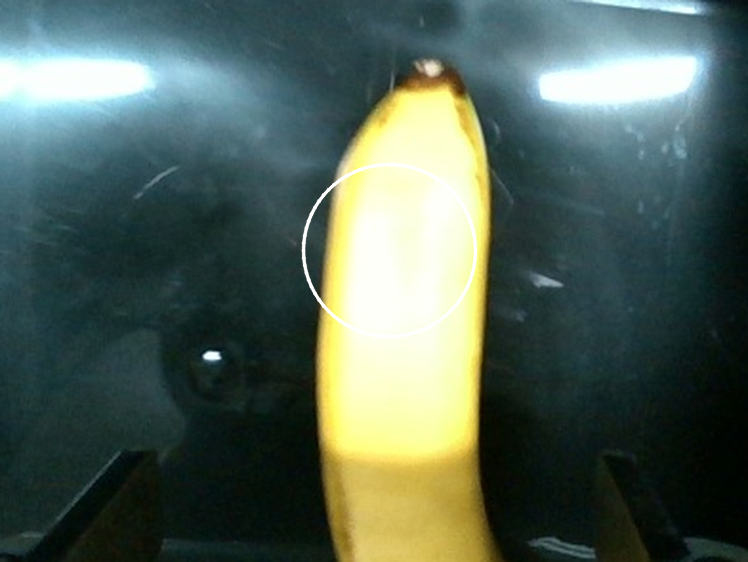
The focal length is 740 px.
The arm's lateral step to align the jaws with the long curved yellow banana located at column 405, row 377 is 0.7 cm right.
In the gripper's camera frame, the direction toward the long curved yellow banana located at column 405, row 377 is up.
